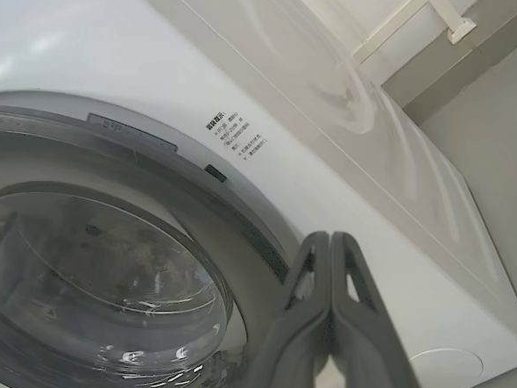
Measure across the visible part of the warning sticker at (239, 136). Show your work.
Real size ≈ 4.6 cm
Endpoints: (215, 115), (257, 151)
Size in pixels = √((257 - 215)² + (151 - 115)²) = 55 px
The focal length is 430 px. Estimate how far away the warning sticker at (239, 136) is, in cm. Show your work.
Distance = focal length · real size / size in pixels = 430 · 4.6 / 55 = 36.0 cm
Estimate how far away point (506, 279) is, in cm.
59.9
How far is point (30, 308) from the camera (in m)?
0.530
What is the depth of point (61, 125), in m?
0.327
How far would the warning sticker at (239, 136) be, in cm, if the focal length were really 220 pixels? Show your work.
Distance = focal length · real size / size in pixels = 220 · 4.6 / 55 = 18.4 cm
